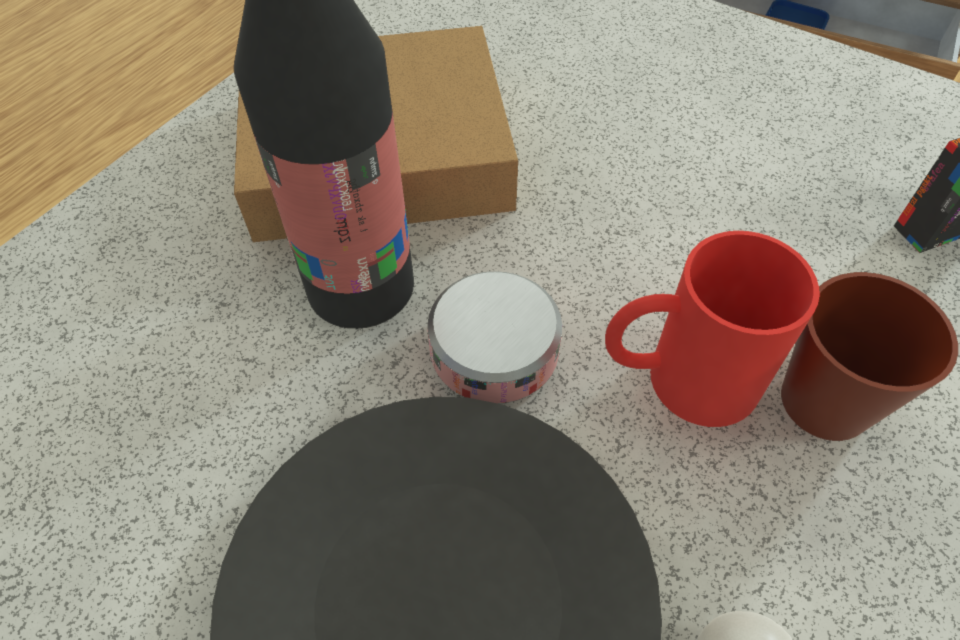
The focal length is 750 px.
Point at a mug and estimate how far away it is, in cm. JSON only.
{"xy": [713, 350], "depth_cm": 40.3}
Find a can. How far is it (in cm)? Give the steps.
Position in the image: (494, 336)
Edges: (427, 325), (559, 347)
Size in pixels = √((559 - 427)² + (347 - 325)²) = 134 px
Physical size ≈ 8.3 cm
Depth = focal length × physical size / size in pixels = 750 × 8.3 / 134 = 46.5 cm
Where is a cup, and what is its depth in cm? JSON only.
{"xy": [869, 345], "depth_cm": 45.9}
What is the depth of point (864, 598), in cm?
40.5
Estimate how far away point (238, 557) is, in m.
0.40
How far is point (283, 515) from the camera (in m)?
0.42
